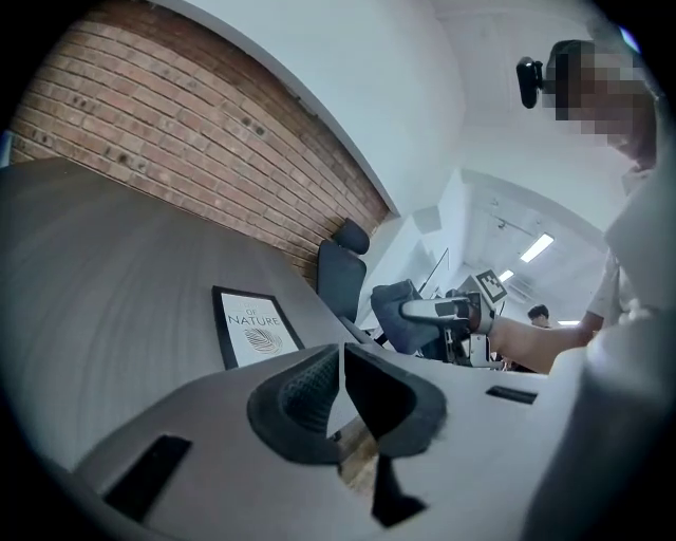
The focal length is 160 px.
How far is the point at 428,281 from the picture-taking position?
2007 mm

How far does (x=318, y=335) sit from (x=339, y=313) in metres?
0.61

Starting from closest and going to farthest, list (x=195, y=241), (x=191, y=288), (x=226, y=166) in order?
1. (x=191, y=288)
2. (x=195, y=241)
3. (x=226, y=166)

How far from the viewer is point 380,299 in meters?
0.23

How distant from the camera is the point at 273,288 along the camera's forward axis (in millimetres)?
439

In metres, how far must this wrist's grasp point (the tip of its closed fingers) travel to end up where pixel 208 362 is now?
0.20

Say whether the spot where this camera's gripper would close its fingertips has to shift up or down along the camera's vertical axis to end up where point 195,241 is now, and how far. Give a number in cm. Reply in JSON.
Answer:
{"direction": "up", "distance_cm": 12.7}

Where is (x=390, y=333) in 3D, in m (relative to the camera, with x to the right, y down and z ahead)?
(0.070, 0.094, 0.209)

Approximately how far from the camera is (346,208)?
3.342 ft

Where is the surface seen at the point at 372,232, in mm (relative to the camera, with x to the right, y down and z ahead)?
(268, -282, 1308)

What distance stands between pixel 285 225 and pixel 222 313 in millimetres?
656

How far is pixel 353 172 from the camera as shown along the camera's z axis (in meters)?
0.90

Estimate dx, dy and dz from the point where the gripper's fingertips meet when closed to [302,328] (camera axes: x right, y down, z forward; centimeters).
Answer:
(-9.7, 9.2, 24.8)

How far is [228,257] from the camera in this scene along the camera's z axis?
1.407 feet

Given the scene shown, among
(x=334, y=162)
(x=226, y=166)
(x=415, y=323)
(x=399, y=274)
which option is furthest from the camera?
(x=399, y=274)

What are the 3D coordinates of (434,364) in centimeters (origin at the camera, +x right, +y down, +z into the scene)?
(4.6, 4.7, 6.4)

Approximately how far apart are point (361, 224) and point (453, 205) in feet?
3.20

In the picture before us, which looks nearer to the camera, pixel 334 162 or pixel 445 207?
pixel 334 162

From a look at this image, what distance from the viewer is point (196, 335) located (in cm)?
17.3

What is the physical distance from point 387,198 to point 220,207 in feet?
3.32

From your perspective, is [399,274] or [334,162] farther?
[399,274]

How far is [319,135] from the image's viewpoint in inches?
26.28

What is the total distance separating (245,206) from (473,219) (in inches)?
154.38

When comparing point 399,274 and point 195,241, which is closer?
point 195,241

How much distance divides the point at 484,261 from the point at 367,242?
4.92 meters

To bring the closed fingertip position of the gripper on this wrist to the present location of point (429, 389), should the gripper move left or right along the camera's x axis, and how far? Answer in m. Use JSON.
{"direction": "right", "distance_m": 0.026}

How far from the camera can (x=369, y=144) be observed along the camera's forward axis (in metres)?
0.71
